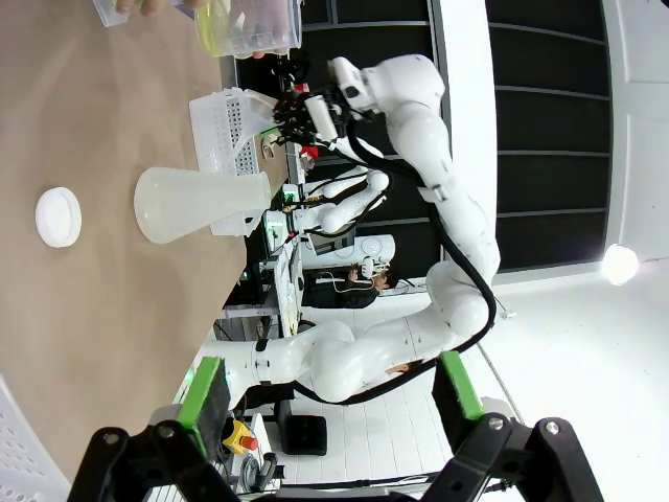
the surface at <230, 460> z distance from camera - 1.0 metres
d(the surface at <591, 140>, the surface at <230, 460>) - 5.6 metres
estimated depth of the surface at <653, 296> - 3.9 metres
the surface at <610, 379> distance from lens - 2.9 metres
the surface at <591, 140> distance to camera - 4.3 metres
the surface at <544, 184> depth from viewpoint - 4.5 metres
the surface at <503, 25> camera distance - 3.7 metres
camera depth of the surface at <627, 235> - 4.5 metres
